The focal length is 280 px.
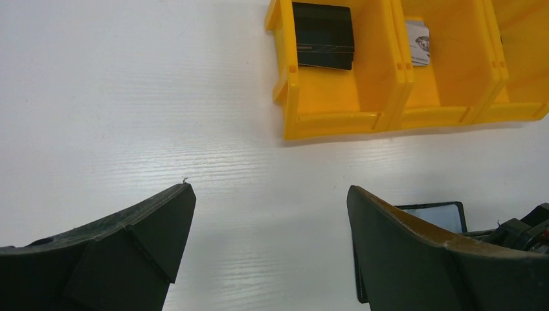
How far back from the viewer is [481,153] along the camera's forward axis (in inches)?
14.96

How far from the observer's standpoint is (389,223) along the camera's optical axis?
0.297 ft

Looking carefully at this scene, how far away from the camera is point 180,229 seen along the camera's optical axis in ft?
0.422

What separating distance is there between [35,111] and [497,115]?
1.688ft

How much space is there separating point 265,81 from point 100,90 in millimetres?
174

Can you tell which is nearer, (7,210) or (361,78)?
(7,210)

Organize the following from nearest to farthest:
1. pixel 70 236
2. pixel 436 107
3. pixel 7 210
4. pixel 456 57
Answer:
pixel 70 236 < pixel 7 210 < pixel 436 107 < pixel 456 57

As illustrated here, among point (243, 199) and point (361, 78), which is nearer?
point (243, 199)

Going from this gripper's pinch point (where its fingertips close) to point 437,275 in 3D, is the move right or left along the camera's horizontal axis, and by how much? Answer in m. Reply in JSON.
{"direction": "right", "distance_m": 0.040}

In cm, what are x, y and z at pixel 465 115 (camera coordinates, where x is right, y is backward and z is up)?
(22.3, -33.2, 5.2)

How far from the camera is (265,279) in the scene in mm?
295

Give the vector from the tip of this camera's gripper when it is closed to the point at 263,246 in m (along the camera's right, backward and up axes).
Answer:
(-0.011, -0.150, -0.077)

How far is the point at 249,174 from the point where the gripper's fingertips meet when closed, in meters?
0.160

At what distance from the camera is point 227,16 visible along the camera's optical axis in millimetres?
329

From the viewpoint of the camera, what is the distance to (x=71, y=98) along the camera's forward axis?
0.916 ft

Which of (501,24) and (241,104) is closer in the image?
(241,104)

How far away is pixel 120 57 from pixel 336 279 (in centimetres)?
33.5

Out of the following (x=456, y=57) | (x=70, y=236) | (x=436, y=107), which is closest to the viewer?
(x=70, y=236)

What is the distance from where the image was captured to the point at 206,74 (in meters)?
0.313

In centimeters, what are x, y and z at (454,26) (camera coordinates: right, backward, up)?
(21.7, -34.3, 16.4)

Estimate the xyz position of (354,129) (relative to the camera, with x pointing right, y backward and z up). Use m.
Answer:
(0.084, -0.310, 0.033)

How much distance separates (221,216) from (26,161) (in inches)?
7.49

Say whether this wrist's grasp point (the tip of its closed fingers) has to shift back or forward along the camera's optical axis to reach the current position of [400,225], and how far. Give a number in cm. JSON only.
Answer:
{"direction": "back", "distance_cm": 6.2}

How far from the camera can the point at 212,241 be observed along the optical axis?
11.37 inches

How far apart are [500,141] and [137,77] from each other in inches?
18.69

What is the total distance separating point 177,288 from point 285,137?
186 mm

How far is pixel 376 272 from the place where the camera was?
10.2cm
